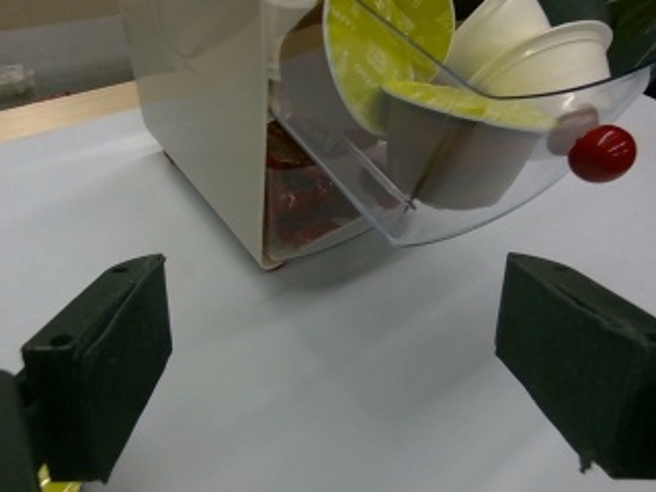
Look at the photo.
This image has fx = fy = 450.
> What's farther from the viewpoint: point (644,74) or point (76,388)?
Point (644,74)
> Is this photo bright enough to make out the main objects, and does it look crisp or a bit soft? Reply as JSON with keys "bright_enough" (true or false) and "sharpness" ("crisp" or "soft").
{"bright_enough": true, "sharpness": "soft"}
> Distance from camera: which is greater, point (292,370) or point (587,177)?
Point (292,370)
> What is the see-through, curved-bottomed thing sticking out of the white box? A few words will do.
A clear plastic drawer
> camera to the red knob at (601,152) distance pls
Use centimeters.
About 13.6 cm
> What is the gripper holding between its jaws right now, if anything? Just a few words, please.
Nothing, it's empty
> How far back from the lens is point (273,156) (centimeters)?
About 18.2 cm
